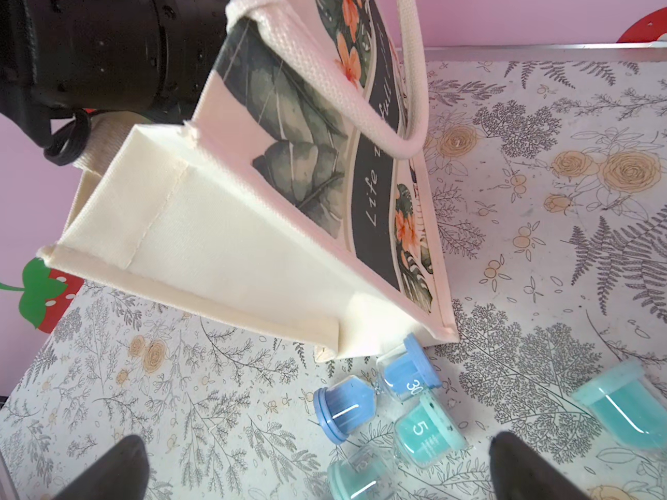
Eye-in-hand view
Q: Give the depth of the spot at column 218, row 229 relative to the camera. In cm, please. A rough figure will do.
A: 19 cm
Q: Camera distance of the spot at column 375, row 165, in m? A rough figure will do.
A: 0.24 m
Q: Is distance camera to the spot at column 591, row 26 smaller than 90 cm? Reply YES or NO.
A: YES
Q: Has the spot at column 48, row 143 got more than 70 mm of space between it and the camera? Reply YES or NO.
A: YES
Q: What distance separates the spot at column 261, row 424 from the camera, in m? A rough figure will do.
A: 0.34 m
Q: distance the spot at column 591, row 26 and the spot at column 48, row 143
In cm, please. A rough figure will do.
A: 49 cm
